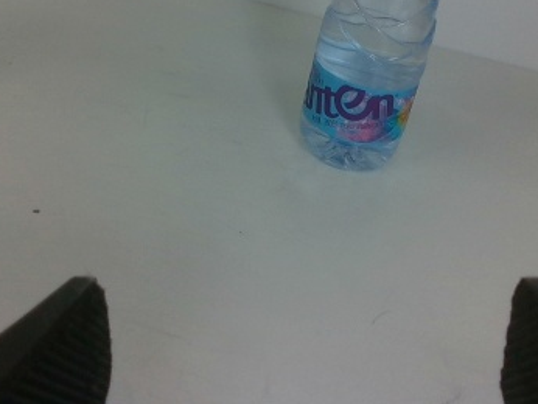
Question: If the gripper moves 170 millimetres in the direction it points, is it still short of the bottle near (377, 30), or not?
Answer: Yes.

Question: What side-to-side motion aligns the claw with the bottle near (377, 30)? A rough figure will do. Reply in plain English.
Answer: The left/right gap between the gripper fingers and the bottle near (377, 30) measures 2 inches right.

